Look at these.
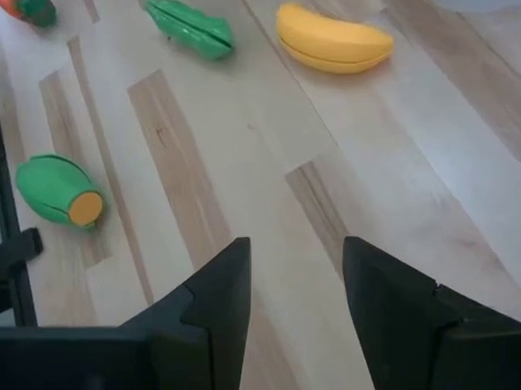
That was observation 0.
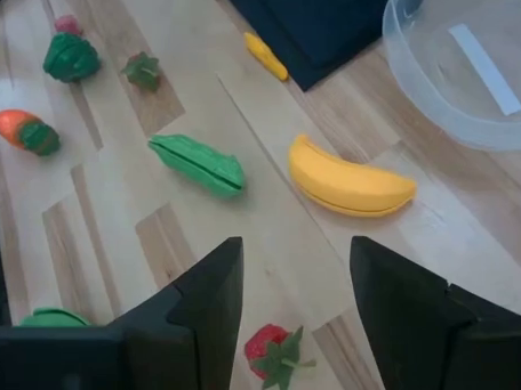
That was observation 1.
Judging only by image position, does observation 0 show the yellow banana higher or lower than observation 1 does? higher
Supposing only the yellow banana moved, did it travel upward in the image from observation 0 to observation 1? no
